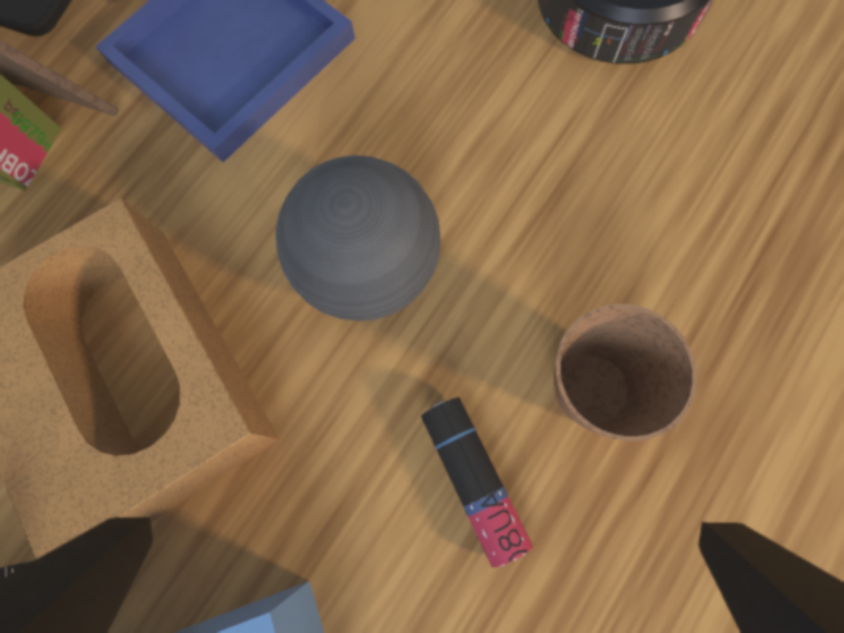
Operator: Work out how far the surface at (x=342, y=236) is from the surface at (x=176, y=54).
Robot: 0.176 meters
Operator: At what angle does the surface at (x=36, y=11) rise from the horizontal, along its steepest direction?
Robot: 0°
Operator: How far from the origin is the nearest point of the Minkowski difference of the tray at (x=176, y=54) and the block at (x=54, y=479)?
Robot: 0.045 meters
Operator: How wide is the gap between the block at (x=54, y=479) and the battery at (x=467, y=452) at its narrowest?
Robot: 0.062 meters
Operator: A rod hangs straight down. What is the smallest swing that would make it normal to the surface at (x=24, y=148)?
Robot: 90°
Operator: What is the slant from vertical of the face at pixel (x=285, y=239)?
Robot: 37°
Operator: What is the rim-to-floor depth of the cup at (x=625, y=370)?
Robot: 0.048 meters
